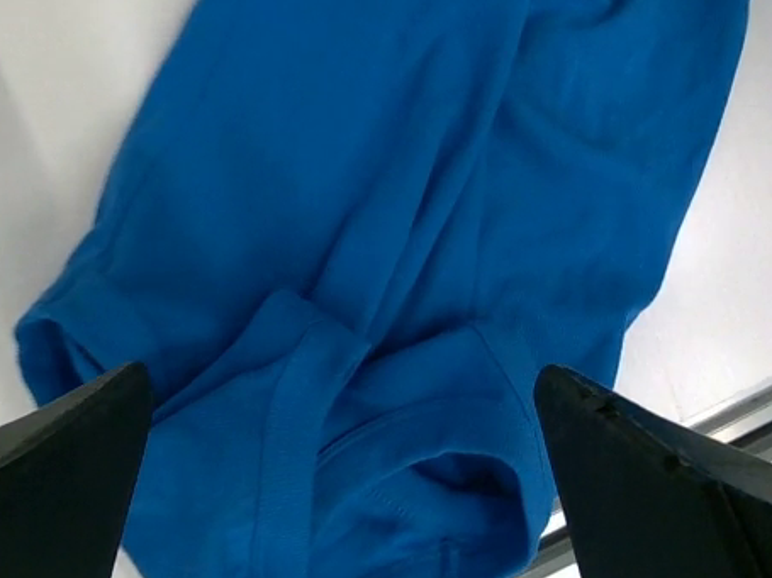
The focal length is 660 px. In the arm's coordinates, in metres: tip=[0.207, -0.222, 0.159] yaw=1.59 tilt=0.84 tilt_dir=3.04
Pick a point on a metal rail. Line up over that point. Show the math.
Metal rail: at (762, 431)
Spot straight below the gripper: (312, 340)
Offset right in the image ≈ 0.231 m
Offset up in the image ≈ -0.049 m
Image right, in the arm's axes = (cos(yaw), sin(yaw)) = (cos(1.59), sin(1.59)) = (-0.019, 1.000)
Image up, in the arm's axes = (-sin(yaw), cos(yaw)) = (-1.000, -0.019)
Move = offset right * image right + offset up * image up = 0.231 * (-0.019, 1.000) + (-0.049) * (-1.000, -0.019) = (0.045, 0.232) m
New position = tip + move = (0.207, -0.222) + (0.045, 0.232) = (0.252, 0.010) m
Length of the move = sqrt(0.045^2 + 0.232^2) = 0.236 m
Lined up to begin with (within 0.02 m)? 0.236 >= 0.02, so no
